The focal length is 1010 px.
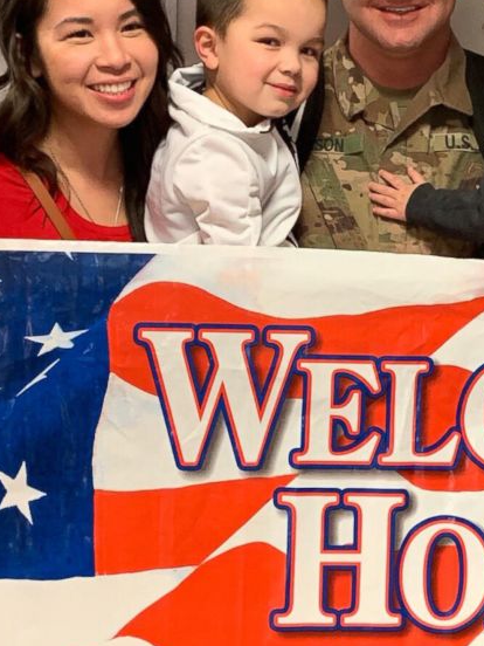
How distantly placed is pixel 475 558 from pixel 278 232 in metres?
0.51

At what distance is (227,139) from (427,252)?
1.13ft

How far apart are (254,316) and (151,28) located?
17.0 inches

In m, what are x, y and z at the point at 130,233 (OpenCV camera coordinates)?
(-0.15, -0.12, 1.41)

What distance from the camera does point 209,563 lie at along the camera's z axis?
127 centimetres

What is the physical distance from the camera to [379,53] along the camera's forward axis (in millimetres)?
1530

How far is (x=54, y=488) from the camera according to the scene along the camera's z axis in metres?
1.24

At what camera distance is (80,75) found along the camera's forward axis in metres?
1.31

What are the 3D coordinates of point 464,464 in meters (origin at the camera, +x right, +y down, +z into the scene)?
(0.28, 0.18, 1.27)

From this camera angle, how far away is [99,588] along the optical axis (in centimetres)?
126

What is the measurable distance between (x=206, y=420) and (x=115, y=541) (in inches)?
7.3

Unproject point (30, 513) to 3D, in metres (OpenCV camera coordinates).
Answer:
(-0.25, 0.23, 1.24)

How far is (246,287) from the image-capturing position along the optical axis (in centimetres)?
122

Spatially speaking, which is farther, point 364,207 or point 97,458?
point 364,207

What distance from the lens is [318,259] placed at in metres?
1.22

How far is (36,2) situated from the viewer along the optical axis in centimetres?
132

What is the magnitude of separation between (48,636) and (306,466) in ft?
1.25

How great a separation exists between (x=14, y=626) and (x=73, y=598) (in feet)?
0.26

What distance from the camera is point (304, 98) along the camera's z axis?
1409 mm
